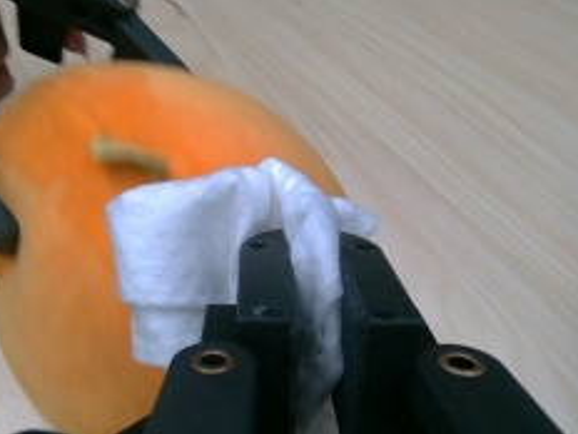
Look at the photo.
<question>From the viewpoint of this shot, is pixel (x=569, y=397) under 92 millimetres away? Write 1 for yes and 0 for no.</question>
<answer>0</answer>
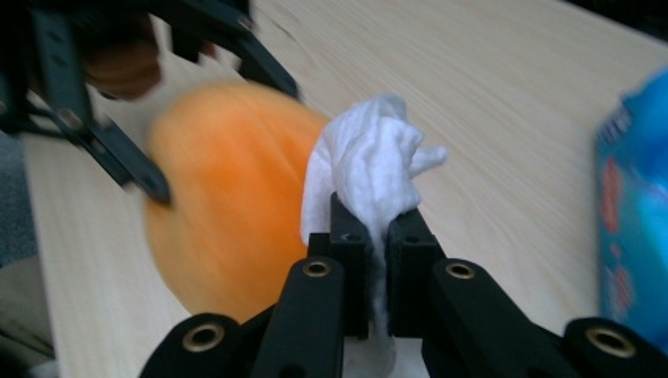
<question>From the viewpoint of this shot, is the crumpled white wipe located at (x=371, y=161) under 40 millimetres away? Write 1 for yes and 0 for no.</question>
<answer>0</answer>
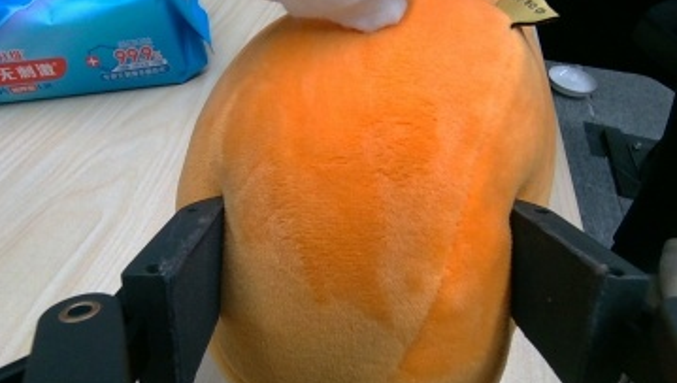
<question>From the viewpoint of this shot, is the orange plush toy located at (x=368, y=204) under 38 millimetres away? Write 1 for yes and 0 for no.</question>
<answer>0</answer>
